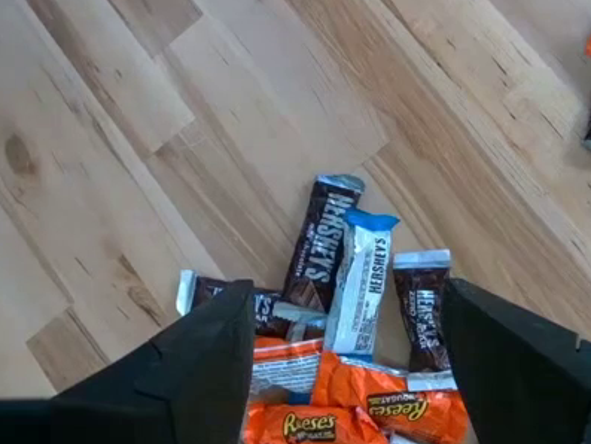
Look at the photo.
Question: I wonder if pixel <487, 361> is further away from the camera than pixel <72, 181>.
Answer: No

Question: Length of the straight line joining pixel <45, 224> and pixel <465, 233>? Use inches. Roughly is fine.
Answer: 10 inches

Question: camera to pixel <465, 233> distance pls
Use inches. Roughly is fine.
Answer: 11 inches

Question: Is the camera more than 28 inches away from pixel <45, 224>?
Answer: No

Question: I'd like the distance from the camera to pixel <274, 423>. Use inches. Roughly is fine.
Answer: 10 inches

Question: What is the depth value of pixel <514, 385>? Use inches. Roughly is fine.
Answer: 3 inches

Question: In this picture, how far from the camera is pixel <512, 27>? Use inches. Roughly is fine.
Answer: 11 inches

